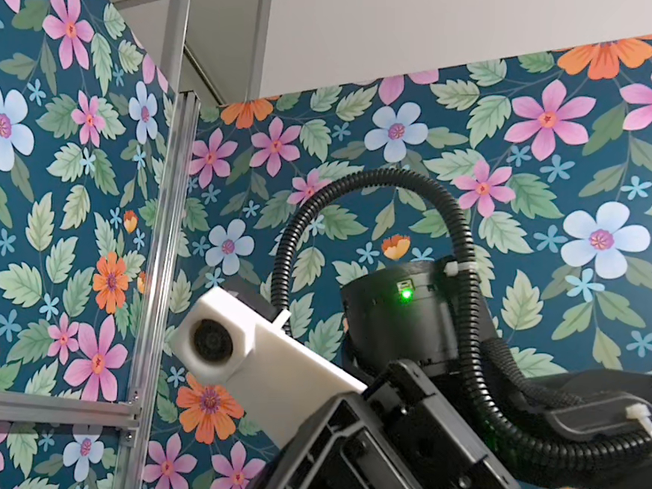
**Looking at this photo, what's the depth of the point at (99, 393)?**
Its depth is about 68 cm.

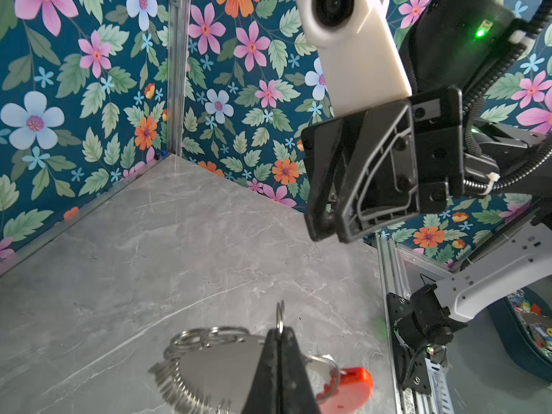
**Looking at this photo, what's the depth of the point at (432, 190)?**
Its depth is about 14 cm.

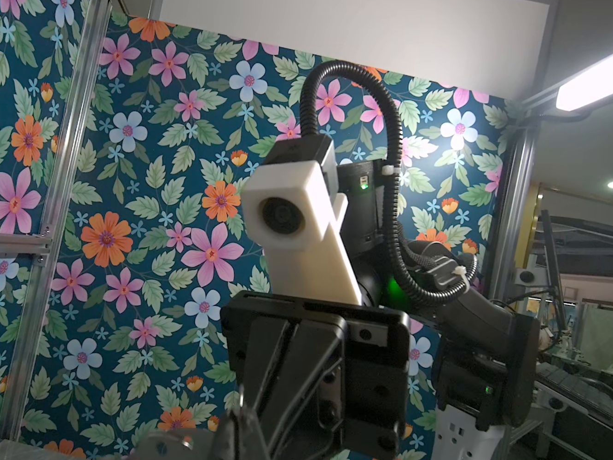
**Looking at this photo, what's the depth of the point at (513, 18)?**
Its depth is about 90 cm.

